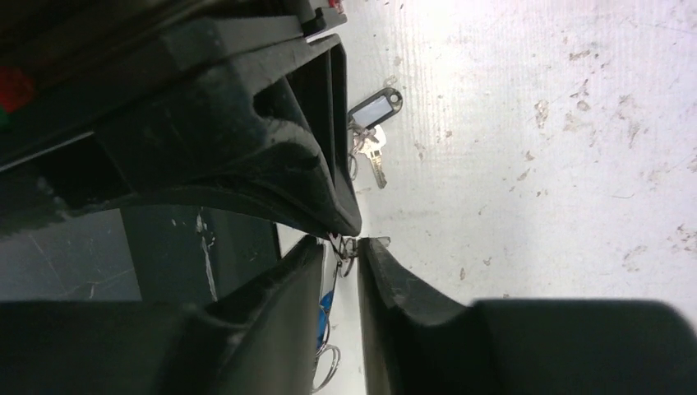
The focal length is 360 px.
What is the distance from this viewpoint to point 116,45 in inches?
1.83

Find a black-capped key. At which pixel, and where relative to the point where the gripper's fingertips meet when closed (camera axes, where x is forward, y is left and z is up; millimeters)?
(373, 107), offset (136, -25, 90)

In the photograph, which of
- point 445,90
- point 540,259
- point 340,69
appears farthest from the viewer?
point 540,259

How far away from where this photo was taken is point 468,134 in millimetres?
288

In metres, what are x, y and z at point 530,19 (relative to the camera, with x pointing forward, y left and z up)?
(0.268, -0.140, 0.135)

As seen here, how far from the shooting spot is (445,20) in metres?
0.271

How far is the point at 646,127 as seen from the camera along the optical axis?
11.03 inches

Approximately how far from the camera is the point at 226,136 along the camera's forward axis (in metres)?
0.046

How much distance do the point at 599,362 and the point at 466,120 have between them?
0.276m

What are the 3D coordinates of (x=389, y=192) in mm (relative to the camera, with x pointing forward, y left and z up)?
(301, -36, 4)

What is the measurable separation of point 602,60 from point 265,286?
0.312 m

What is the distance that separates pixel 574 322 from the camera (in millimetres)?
33

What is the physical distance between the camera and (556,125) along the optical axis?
0.283m

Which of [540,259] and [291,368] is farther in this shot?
[540,259]

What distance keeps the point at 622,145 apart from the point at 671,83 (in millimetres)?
56

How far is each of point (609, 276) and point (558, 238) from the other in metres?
0.059

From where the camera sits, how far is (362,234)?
30.9 cm

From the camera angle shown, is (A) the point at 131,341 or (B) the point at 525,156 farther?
(B) the point at 525,156
